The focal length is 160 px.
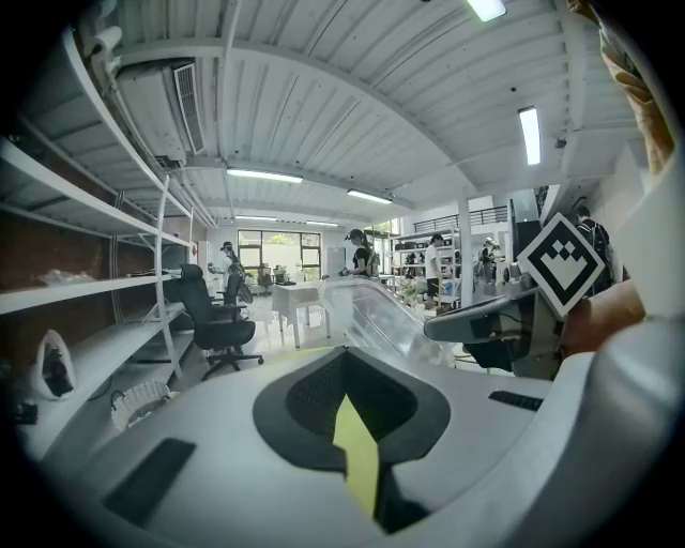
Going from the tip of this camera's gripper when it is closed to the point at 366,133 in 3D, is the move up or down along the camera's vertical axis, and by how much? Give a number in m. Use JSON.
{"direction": "up", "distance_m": 2.079}

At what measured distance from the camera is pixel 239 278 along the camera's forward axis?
2283mm

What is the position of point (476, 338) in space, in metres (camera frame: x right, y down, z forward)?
(0.130, 0.068, 0.126)

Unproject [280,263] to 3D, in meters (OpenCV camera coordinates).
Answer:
(-2.108, -0.214, 5.173)

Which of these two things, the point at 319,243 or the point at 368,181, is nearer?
the point at 368,181

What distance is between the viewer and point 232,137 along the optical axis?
1.68m

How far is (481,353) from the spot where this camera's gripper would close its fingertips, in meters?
0.17

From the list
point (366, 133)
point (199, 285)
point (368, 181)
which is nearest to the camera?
point (199, 285)

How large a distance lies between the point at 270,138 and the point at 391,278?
14.316 feet

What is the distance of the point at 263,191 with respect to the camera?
363.3cm

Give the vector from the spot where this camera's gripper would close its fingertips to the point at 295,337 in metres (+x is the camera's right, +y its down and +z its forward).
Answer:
(-0.661, 0.861, 1.933)

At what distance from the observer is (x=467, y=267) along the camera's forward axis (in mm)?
3509

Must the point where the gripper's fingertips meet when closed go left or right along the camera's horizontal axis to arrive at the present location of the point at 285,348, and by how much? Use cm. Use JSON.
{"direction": "left", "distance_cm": 81.7}

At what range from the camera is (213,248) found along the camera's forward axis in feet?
14.79

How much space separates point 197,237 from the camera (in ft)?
12.66

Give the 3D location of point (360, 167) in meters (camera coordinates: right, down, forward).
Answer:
(0.316, -2.050, 2.895)

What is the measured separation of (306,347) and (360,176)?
11.334 ft

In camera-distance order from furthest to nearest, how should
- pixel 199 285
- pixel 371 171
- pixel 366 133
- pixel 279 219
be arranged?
pixel 279 219 > pixel 371 171 > pixel 366 133 > pixel 199 285

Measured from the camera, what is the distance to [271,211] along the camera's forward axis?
14.721 feet

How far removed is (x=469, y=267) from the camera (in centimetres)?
347.0

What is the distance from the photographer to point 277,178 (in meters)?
2.40

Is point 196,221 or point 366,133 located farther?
point 196,221

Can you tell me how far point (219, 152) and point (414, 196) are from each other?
4.64 metres

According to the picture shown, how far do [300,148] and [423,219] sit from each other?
4.84 meters

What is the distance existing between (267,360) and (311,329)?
1.10 metres

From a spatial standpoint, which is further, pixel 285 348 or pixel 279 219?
pixel 279 219

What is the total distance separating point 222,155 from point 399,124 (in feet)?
9.38
